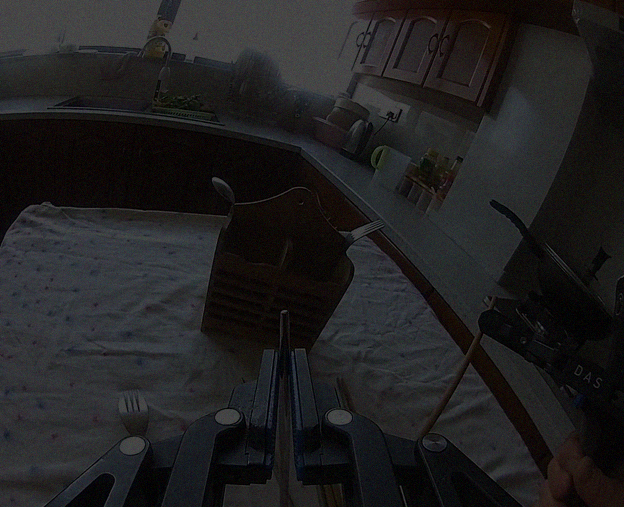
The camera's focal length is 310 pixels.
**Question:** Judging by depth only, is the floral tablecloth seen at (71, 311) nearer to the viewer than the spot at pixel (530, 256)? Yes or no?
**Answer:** yes

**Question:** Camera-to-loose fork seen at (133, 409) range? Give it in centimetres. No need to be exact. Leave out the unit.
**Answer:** 22

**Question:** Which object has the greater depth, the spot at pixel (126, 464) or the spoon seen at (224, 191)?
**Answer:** spoon seen at (224, 191)

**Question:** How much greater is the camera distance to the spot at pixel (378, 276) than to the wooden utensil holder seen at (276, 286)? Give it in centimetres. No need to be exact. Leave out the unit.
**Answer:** 32

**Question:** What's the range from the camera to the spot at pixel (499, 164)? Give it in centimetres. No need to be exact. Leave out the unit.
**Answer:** 83

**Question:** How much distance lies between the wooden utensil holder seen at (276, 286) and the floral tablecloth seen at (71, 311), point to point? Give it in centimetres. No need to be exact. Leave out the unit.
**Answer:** 25

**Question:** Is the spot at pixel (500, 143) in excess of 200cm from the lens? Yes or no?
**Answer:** no

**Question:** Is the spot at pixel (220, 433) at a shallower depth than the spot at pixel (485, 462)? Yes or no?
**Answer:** yes

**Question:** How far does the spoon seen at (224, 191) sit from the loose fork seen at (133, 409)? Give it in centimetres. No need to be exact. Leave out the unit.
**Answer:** 25

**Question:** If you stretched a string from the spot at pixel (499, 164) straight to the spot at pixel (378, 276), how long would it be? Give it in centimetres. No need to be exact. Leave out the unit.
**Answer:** 61

